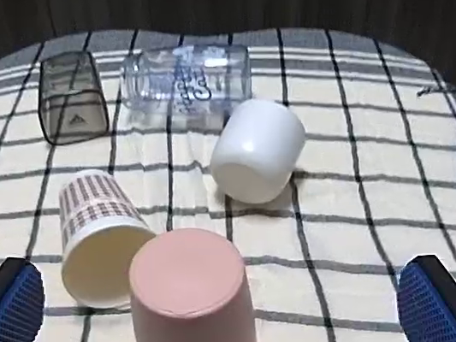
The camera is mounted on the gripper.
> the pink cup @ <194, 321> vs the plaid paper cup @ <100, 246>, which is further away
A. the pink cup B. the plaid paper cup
B
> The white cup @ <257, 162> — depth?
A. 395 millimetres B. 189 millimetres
A
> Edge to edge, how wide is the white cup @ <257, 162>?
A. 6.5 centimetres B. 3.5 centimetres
A
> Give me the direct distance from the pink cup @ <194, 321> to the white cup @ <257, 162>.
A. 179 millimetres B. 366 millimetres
A
